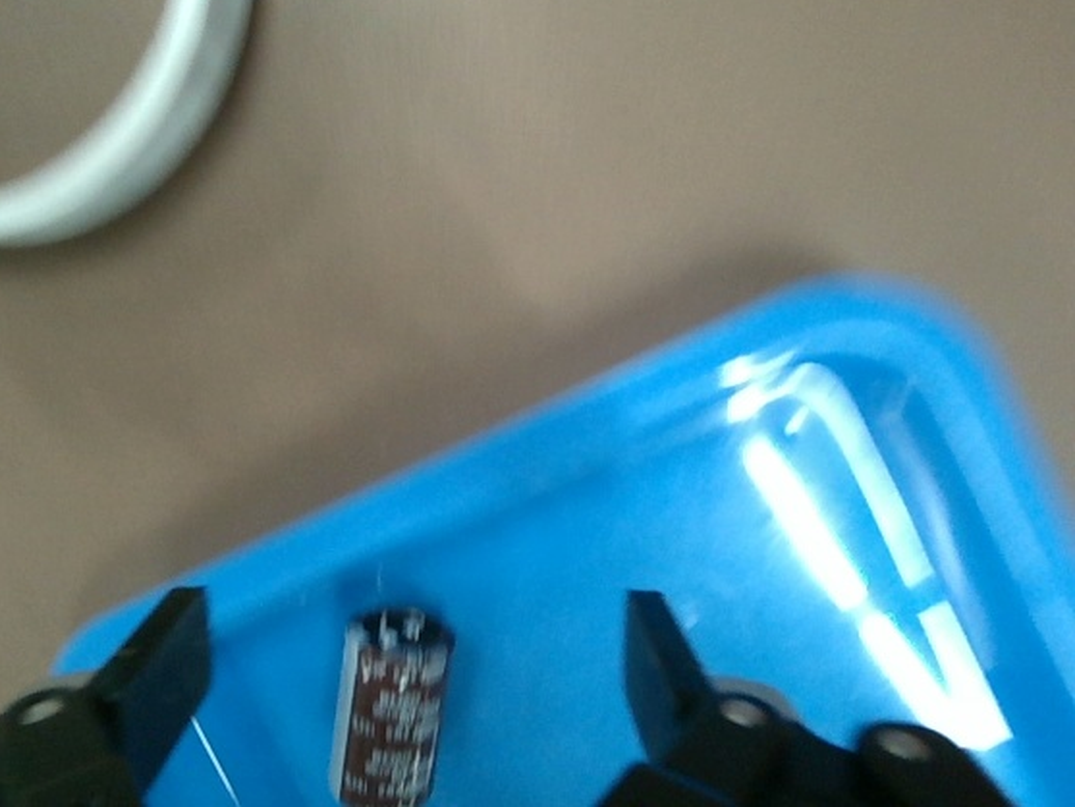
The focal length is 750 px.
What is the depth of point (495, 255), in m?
0.208
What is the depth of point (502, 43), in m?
0.203
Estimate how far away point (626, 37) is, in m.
0.199
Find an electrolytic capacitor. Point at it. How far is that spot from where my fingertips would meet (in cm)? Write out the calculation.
Where the fingertips would meet: pixel (416, 634), depth ≈ 16.4 cm
Electrolytic capacitor: pixel (396, 705), depth ≈ 19.7 cm
Ahead = object depth − fingertip depth = 19.7 − 16.4 = 3.3 cm
Right of the fingertips ≈ -0.7 cm
Down from the fingertips ≈ 3.1 cm
Total distance = √(ahead² + right² + down²) = √(3.3² + (-0.7)² + 3.1²) = 4.6 cm
